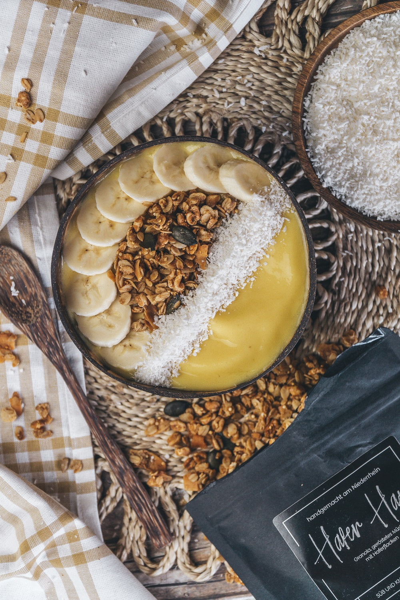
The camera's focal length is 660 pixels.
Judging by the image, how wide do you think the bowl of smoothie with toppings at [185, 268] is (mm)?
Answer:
134mm
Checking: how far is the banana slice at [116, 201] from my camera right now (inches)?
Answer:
13.2in
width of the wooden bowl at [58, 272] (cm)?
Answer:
13.5cm
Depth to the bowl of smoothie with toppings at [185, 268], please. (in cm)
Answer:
33.9cm
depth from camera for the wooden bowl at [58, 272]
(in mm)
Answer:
339mm
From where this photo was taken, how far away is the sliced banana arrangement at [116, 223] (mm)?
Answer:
338mm
